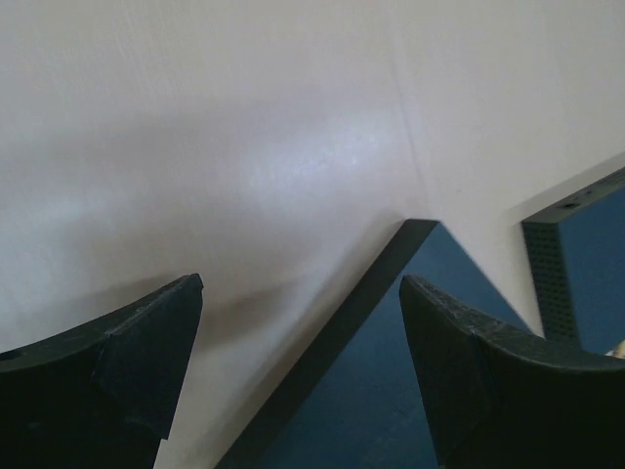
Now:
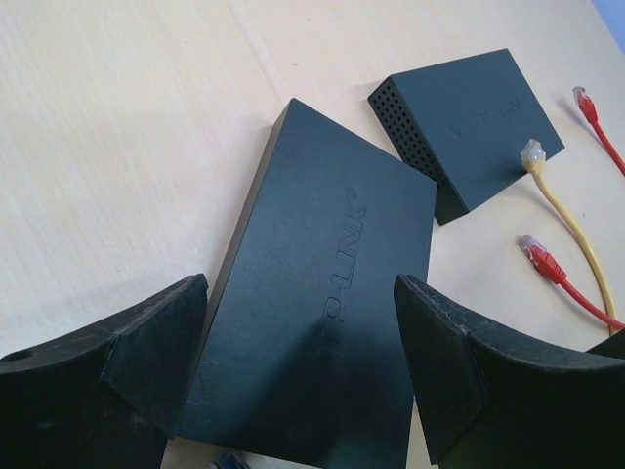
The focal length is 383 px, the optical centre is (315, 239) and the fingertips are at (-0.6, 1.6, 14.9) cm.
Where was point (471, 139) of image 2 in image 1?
[614, 281]
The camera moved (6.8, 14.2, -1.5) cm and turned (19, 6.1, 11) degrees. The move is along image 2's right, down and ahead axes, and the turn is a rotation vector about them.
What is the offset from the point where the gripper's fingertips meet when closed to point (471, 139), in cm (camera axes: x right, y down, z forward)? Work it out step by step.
Match in image 1: (614, 281)
Lens distortion: small
Corrected for the turn = (614, 281) rotated by (-19, -6.1, -11) degrees = (585, 354)
Parallax in y = 354 - 139 = 215 px
Pixels from centre = 354 - 239 = 115 px
Depth = (focal length * move down - pixels from centre * move ahead) / parallax = (383 * 14.2 - 115 * (-1.5)) / 215 = (5438.6 - (-172.5)) / 215 = 5611.1 / 215 = 26.1 cm
Right of the camera = (x - centre x) * depth / focal length = (471 - 315) * 26.1 / 383 = 10.6 cm
Down from the camera = (y - centre y) * depth / focal length = (139 - 239) * 26.1 / 383 = -6.8 cm
From the fingertips = (right, down, depth) - fingertips = (10.6, -6.8, 26.1) - (-0.6, 1.6, 14.9) = (11.2, -8.4, 11.2) cm
Is that point where the fingertips would close? no
